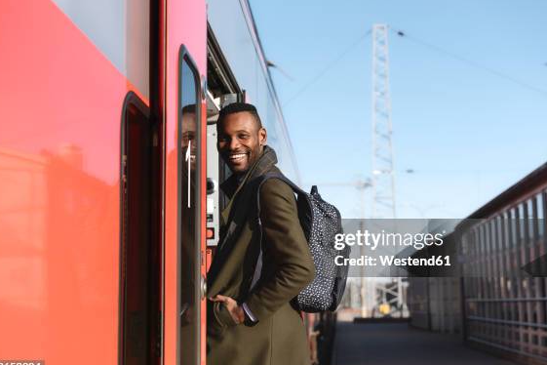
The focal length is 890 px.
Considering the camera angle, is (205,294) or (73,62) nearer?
(73,62)

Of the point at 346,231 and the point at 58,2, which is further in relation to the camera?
the point at 346,231

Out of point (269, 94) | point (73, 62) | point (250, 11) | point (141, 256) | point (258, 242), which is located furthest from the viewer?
point (269, 94)

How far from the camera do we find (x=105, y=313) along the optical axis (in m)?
1.99

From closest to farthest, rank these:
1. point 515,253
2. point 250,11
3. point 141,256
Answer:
1. point 141,256
2. point 250,11
3. point 515,253

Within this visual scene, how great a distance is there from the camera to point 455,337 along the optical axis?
892 inches

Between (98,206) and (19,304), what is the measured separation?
0.42 metres

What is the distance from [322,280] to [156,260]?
72 centimetres

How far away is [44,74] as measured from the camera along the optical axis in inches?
68.0

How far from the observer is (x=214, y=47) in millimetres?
3535

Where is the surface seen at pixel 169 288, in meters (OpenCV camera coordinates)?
(-0.28, 0.29, 2.41)

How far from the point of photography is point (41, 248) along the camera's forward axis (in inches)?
65.1

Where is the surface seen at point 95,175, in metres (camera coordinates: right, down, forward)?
(-0.39, -0.02, 1.94)

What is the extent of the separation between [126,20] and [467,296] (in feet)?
56.5

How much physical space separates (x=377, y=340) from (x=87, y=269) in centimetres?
1994

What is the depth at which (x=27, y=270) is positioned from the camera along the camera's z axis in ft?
5.25

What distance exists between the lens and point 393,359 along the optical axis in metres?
14.7

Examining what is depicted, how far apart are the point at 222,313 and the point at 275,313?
0.55ft

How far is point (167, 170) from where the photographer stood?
7.93ft

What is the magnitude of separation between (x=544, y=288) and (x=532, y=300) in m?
0.67

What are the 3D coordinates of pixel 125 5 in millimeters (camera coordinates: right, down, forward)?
(-372, -444, 2224)

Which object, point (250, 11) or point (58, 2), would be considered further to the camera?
point (250, 11)

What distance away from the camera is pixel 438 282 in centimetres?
2606
